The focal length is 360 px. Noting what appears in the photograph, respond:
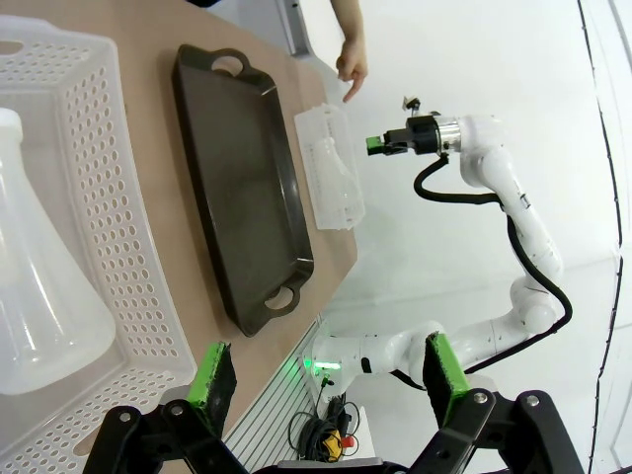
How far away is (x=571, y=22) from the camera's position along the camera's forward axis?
3.797 feet

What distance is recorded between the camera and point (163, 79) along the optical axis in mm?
380

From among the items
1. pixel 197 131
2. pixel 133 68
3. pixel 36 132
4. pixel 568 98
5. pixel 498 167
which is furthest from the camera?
pixel 568 98

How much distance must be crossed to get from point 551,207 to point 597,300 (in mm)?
722

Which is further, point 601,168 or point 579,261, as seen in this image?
point 579,261

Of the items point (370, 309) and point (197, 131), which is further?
point (370, 309)

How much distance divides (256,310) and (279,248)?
0.143 metres

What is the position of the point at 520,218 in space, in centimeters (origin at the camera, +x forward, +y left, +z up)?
(69.9, -45.4, 5.0)

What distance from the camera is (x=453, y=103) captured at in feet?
4.776

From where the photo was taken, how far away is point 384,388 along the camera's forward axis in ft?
6.599

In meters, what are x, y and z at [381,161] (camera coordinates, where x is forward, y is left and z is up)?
(1.620, -0.311, 0.372)

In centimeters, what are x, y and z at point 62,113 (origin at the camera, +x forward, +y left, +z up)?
(24.2, 21.9, 11.1)

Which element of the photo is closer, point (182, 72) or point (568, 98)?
point (182, 72)

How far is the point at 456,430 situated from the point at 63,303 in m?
0.209

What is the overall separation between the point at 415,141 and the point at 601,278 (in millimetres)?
1702

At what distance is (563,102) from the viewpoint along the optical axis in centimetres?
132.2

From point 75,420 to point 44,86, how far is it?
27.4 centimetres

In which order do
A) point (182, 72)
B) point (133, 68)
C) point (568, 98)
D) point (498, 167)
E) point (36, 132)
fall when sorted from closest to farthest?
point (36, 132) < point (133, 68) < point (182, 72) < point (498, 167) < point (568, 98)

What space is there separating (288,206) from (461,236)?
4.130 ft

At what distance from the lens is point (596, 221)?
4.860ft

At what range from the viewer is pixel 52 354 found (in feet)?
0.498

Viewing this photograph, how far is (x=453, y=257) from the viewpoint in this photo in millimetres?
1711

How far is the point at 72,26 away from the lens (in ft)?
0.811
